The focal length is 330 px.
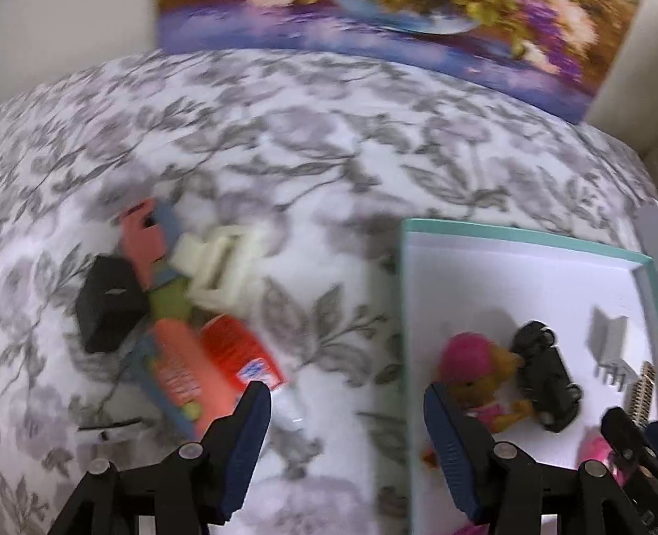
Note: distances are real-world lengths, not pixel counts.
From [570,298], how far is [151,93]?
468mm

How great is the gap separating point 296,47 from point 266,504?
1.476 ft

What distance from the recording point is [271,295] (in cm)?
20.2

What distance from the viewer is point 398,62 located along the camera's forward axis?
1.114 ft

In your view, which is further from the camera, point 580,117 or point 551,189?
point 580,117

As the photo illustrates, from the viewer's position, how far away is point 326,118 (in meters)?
0.263

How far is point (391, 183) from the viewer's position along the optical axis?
0.247 metres

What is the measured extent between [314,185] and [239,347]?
0.431 feet

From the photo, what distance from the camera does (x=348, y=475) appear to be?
0.515ft

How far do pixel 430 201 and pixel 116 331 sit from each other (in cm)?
23.8

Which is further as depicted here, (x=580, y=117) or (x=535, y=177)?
(x=580, y=117)

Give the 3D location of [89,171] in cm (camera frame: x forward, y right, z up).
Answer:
(24.5, -23.2, 10.1)

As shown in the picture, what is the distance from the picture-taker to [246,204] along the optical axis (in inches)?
9.05

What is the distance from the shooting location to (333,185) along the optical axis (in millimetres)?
241

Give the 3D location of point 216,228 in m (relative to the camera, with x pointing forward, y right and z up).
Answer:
(0.199, -0.071, 0.026)

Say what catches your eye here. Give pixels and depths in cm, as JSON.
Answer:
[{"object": "black toy car", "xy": [545, 375], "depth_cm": 16.0}, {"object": "teal-rimmed white tray", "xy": [521, 234], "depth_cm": 20.7}, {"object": "white charger", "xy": [624, 346], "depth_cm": 17.0}]

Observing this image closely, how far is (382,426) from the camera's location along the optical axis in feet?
0.560

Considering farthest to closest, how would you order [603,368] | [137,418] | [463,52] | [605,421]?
[463,52], [603,368], [137,418], [605,421]
